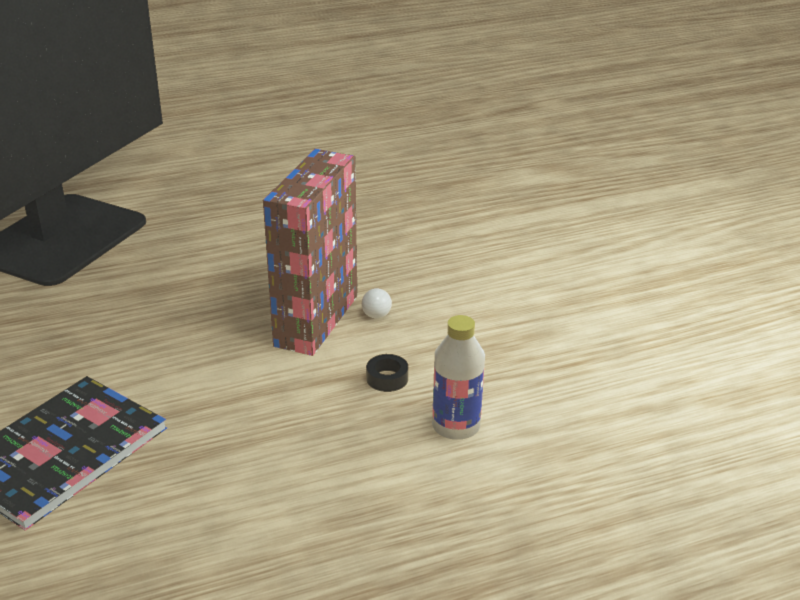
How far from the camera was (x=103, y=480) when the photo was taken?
1.161 m

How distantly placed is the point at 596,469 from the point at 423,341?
0.996 ft

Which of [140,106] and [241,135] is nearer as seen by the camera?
[140,106]

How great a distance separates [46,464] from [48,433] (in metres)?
0.052

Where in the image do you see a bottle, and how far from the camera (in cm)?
(458,381), 117.5 cm

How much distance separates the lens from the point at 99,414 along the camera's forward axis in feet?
4.040

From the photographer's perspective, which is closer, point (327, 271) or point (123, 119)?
point (327, 271)

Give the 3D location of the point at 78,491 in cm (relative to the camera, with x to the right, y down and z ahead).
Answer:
(-34.5, 20.6, 114.5)

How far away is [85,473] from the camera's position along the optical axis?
1.150 meters

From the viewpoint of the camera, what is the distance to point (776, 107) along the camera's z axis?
6.610 ft

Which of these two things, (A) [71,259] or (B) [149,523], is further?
(A) [71,259]

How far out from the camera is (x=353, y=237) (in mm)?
1402

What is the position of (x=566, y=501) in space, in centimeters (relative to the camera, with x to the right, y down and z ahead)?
(17.8, 21.6, 114.1)

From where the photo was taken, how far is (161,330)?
139.5 centimetres

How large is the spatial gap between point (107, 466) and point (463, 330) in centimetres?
41.8

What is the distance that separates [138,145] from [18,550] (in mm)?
939

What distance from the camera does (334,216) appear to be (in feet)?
4.335

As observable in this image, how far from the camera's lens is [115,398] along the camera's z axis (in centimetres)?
125.6
